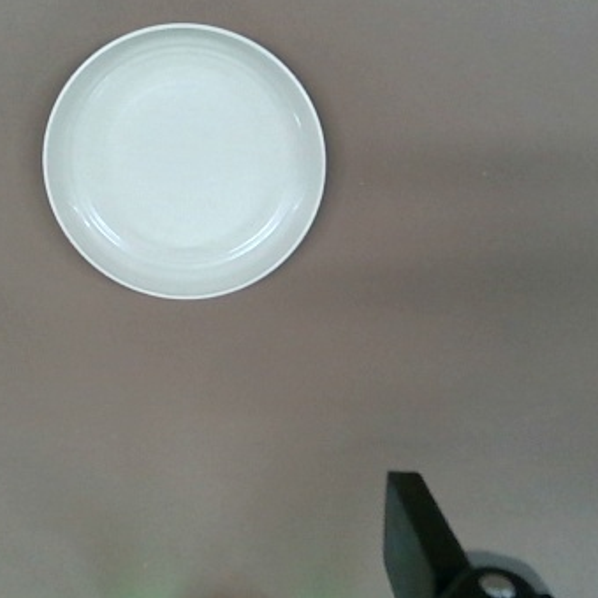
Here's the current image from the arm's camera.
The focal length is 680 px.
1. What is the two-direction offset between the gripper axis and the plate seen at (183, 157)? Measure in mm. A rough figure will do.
Left by 24 mm, up by 79 mm.
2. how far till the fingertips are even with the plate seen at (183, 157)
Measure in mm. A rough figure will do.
345 mm.
